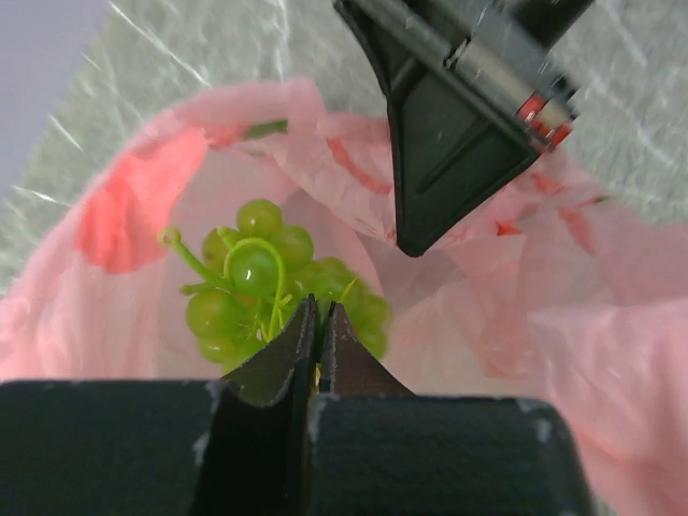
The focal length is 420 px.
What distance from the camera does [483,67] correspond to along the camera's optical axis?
14.9cm

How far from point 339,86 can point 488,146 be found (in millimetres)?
298

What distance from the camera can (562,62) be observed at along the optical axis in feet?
1.325

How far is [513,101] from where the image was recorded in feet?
0.499

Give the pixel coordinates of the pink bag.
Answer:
(129, 226)

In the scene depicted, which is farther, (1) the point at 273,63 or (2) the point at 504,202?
(1) the point at 273,63

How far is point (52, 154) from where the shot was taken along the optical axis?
0.478 m

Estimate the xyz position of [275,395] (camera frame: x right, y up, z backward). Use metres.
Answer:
(-0.011, -0.022, -0.070)

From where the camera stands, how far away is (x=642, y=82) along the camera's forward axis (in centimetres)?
39.1

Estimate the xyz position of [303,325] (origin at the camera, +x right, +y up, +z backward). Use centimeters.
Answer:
(-1.1, -1.8, -11.7)

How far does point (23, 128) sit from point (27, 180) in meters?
0.057

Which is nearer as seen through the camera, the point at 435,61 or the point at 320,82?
the point at 435,61

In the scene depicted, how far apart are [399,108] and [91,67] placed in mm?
467

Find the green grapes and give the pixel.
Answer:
[258, 274]

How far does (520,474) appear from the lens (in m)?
0.030

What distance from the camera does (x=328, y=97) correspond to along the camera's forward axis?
43.6 cm

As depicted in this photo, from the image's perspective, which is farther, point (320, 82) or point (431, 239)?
point (320, 82)

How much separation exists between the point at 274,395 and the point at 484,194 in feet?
0.485

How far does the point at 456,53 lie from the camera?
5.98 inches
